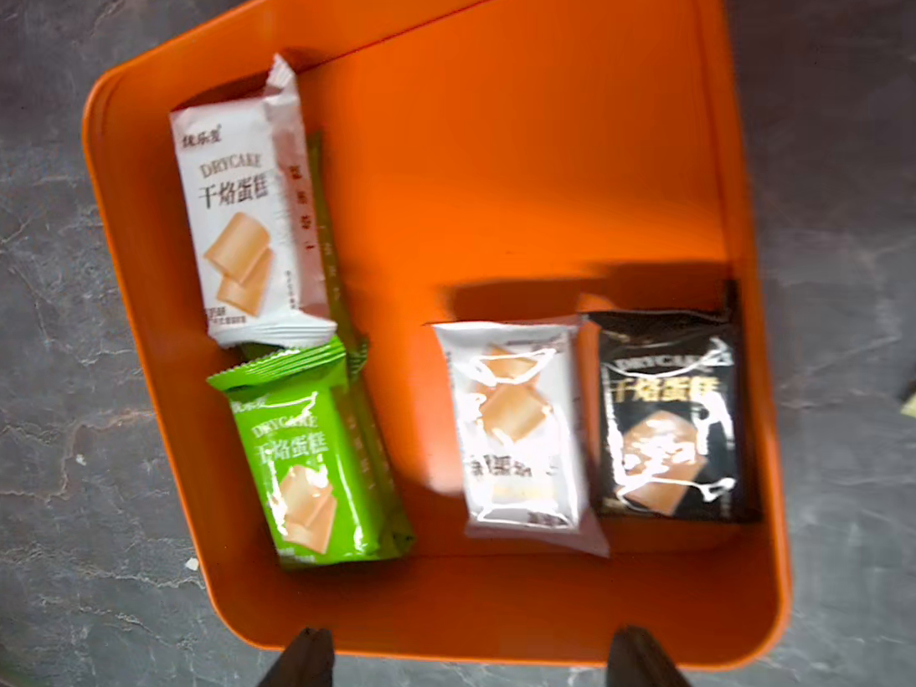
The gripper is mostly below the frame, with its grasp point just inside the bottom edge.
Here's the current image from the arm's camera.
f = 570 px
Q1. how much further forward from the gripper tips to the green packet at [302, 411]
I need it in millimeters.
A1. 107 millimeters

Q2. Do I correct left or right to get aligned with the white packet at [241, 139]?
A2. left

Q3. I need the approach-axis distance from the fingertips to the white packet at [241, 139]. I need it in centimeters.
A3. 13.4 centimeters

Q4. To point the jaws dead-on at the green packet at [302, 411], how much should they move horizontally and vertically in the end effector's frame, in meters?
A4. 0.059 meters left and 0.022 meters down

